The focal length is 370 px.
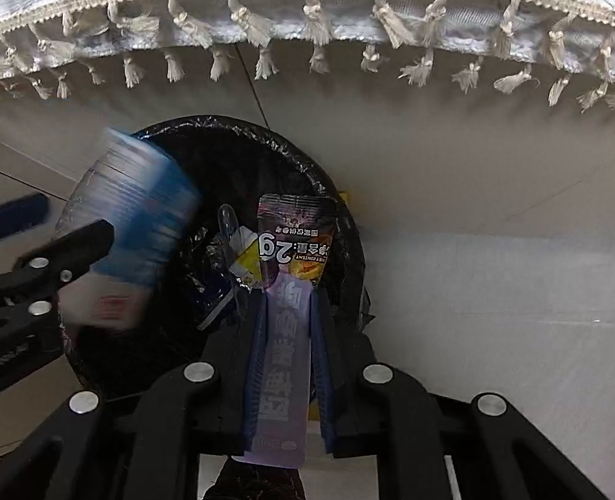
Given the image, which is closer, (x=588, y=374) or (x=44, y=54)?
(x=44, y=54)

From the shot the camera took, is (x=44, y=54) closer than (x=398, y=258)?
Yes

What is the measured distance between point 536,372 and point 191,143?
3.254ft

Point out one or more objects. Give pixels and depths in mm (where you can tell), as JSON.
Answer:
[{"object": "bin", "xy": [325, 185], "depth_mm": 294}, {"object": "purple snack packet", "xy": [295, 240], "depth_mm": 130}, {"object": "yellow wrapper", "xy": [249, 261]}]

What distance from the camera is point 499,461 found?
56mm

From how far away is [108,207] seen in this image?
0.17m

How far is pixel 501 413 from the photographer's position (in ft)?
0.22

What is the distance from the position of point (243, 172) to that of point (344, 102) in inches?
5.68

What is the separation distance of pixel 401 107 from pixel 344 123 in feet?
0.20

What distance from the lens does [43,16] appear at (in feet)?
0.42

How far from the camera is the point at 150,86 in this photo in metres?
0.27

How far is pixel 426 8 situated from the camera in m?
0.13

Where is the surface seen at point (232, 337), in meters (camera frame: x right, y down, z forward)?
(-0.020, 0.024, 0.099)

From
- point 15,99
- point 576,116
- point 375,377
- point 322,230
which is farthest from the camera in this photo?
point 15,99

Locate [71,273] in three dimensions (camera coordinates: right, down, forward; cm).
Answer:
(-9.6, 1.2, 13.0)

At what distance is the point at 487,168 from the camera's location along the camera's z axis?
392 millimetres

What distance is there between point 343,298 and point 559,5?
23.5 cm

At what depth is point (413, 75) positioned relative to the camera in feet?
0.63
